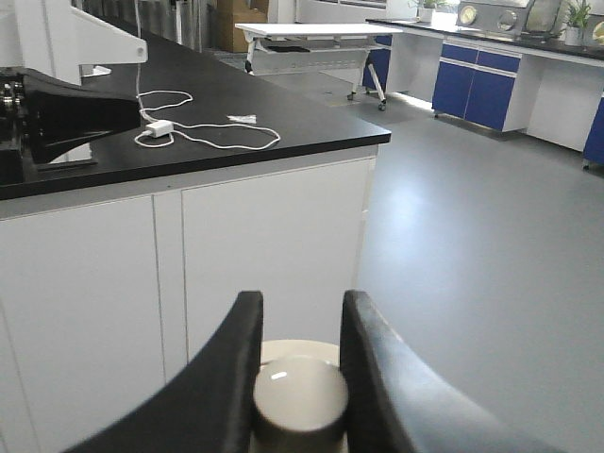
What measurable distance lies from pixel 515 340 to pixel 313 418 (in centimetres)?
178.3

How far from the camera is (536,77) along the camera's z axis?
371.3 centimetres

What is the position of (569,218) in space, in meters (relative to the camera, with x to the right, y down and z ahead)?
(1.494, 0.044, 2.591)

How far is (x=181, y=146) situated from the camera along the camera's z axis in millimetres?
979

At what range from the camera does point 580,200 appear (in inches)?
111.45

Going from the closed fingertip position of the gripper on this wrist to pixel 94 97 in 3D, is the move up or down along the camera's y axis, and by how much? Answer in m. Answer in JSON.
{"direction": "up", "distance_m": 0.105}

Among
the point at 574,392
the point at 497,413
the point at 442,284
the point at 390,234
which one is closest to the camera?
the point at 497,413

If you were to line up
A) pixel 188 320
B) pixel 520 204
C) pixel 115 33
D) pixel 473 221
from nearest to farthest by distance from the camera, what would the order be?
pixel 115 33 → pixel 188 320 → pixel 473 221 → pixel 520 204

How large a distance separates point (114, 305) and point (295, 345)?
0.930 m

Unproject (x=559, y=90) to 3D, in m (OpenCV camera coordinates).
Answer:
(2.033, -0.945, 3.667)

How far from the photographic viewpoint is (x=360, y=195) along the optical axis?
4.003 feet

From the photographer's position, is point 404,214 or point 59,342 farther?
point 404,214

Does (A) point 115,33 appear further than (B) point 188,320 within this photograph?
No

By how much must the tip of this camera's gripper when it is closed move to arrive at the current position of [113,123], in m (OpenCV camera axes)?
(-0.128, -0.090, 0.202)

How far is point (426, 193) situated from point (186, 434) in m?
2.844

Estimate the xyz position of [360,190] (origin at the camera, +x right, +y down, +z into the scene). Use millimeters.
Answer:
(157, -53, 1210)

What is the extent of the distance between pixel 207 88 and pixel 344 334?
147.5cm

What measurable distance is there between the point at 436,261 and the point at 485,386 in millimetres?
720

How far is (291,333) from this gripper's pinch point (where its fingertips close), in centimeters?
122.4

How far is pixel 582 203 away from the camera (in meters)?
2.789

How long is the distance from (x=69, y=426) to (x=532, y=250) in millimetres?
2048

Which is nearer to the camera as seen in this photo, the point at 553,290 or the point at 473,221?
the point at 553,290

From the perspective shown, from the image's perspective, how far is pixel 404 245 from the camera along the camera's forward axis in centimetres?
221.9

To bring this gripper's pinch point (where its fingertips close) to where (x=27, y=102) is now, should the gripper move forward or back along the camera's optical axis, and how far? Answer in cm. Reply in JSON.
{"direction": "forward", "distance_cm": 16.6}

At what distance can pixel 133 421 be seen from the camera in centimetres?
6.5

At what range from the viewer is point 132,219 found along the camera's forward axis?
0.909m

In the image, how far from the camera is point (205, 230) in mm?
1008
